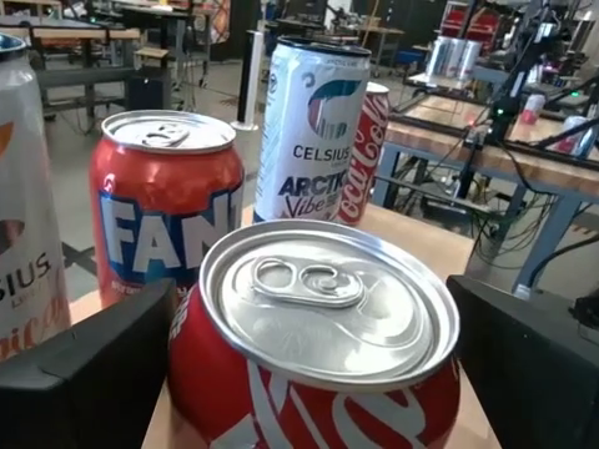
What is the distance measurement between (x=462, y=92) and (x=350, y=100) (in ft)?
6.492

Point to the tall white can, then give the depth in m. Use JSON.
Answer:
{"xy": [312, 131], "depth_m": 0.229}

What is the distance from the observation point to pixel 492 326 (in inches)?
3.43

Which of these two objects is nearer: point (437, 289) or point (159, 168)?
point (437, 289)

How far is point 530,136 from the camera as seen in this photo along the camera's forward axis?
1468 millimetres

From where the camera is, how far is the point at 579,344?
0.228ft

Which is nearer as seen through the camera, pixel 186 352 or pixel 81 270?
pixel 186 352

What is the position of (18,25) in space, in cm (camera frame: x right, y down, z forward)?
(-180.4, -127.7, 246.7)

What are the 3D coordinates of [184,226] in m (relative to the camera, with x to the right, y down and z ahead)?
(-0.045, 0.001, 0.156)

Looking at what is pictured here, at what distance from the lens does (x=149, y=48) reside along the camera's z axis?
361.9cm

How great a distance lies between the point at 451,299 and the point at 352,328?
0.024 metres

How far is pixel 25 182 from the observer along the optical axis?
0.322 ft

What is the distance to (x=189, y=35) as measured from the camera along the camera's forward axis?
13.222 ft

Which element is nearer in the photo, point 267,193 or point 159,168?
point 159,168

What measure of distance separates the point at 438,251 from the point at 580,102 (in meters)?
2.657

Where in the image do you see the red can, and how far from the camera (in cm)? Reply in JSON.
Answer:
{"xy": [166, 198], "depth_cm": 15.0}

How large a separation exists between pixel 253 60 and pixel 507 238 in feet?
8.362

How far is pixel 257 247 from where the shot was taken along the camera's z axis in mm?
98

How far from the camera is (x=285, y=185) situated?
0.246 meters
